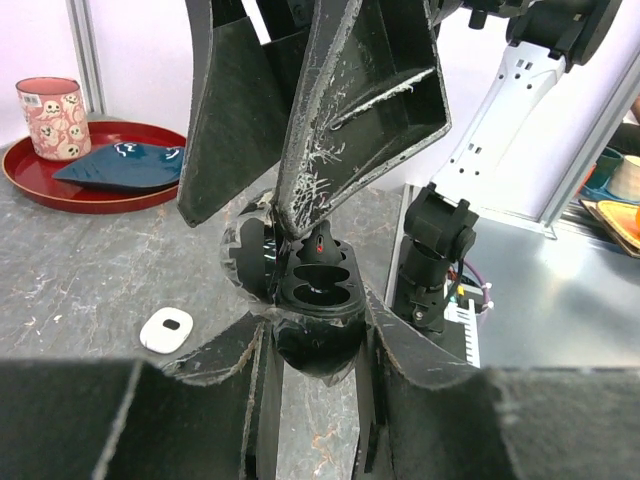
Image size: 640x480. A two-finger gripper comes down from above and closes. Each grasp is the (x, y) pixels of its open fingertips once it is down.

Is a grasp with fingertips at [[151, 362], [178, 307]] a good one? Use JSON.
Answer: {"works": true}

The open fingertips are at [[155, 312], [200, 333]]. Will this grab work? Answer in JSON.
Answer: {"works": true}

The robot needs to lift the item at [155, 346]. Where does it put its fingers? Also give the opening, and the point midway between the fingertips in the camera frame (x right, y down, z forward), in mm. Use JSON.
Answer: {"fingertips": [[142, 324], [194, 344]], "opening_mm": 66, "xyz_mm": [-175, 103, 433]}

